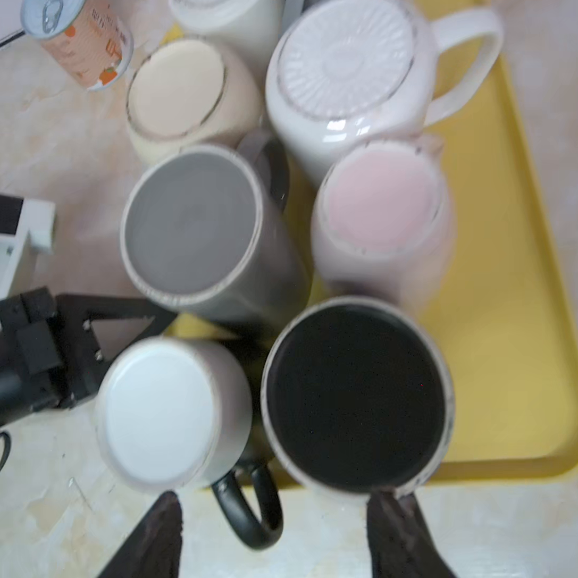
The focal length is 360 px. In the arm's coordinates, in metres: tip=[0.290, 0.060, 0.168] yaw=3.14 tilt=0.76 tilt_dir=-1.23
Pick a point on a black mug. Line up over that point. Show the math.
Black mug: at (356, 395)
Going straight down, the gripper lands at: (311, 467)
Offset right in the picture ≈ 0.020 m
Offset up in the picture ≈ 0.027 m
Picture right, in the arm's axes = (cos(yaw), sin(yaw)) = (cos(3.14), sin(3.14)) = (-1.000, 0.002)
Picture up, in the arm's axes = (-sin(yaw), cos(yaw)) = (-0.002, -1.000)
Move = offset right × picture right + offset up × picture up = 0.020 × (-1.000, 0.002) + 0.027 × (-0.002, -1.000) = (-0.020, -0.027) m
Goal = tip + move = (0.290, 0.060) + (-0.020, -0.027) = (0.270, 0.033) m
Distance to move = √((-0.020)² + (-0.027)²) = 0.034 m
Lined up to begin with (within 0.02 m)? 0.034 ≥ 0.02, so no
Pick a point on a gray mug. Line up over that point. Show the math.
Gray mug: at (187, 221)
Going straight down, the gripper lands at: (311, 467)
Offset right in the picture ≈ -0.052 m
Offset up in the picture ≈ 0.101 m
Picture right, in the arm's axes = (cos(yaw), sin(yaw)) = (cos(3.14), sin(3.14)) = (-1.000, 0.002)
Picture up, in the arm's axes = (-sin(yaw), cos(yaw)) = (-0.002, -1.000)
Move = offset right × picture right + offset up × picture up = -0.052 × (-1.000, 0.002) + 0.101 × (-0.002, -1.000) = (0.052, -0.101) m
Goal = tip + move = (0.290, 0.060) + (0.052, -0.101) = (0.342, -0.041) m
Distance to move = √(0.052² + (-0.101)²) = 0.114 m
Lined up to begin with (within 0.02 m)? 0.114 ≥ 0.02, so no
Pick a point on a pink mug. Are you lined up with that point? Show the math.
Pink mug: at (381, 203)
Going straight down, the gripper lands at: (311, 467)
Offset right in the picture ≈ 0.035 m
Offset up in the picture ≈ 0.102 m
Picture right, in the arm's axes = (cos(yaw), sin(yaw)) = (cos(3.14), sin(3.14)) = (-1.000, 0.002)
Picture up, in the arm's axes = (-sin(yaw), cos(yaw)) = (-0.002, -1.000)
Move = offset right × picture right + offset up × picture up = 0.035 × (-1.000, 0.002) + 0.102 × (-0.002, -1.000) = (-0.035, -0.102) m
Goal = tip + move = (0.290, 0.060) + (-0.035, -0.102) = (0.255, -0.042) m
Distance to move = √((-0.035)² + (-0.102)²) = 0.108 m
Lined up (within 0.02 m)? 0.108 ≥ 0.02, so no
